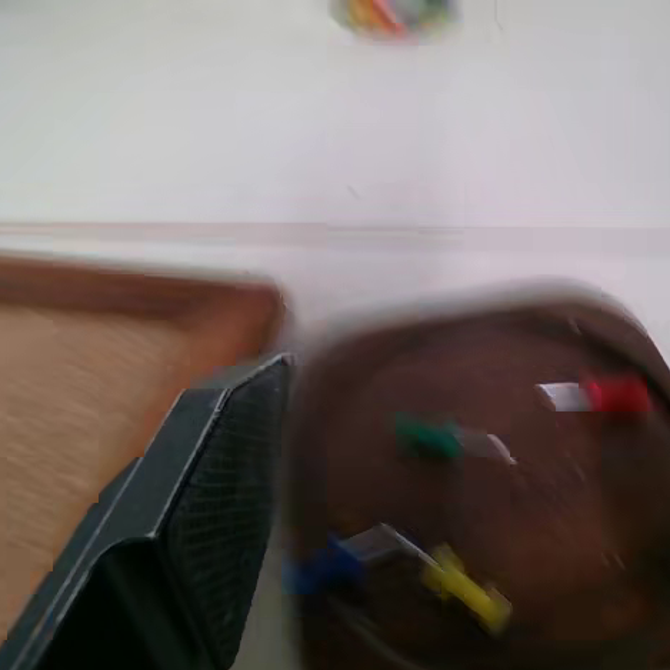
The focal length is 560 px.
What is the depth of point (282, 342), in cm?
15.2
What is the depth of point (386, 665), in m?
0.108
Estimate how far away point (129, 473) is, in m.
0.063
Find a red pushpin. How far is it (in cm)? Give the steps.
Position in the image: (626, 393)
Edges: (543, 395), (649, 395)
Size in the image = 649 - 543 = 106 px
Actual size ≈ 2.7 cm
Distance from the camera = focal length * actual size / size in the image = 560 * 2.7 / 106 = 14.3 cm
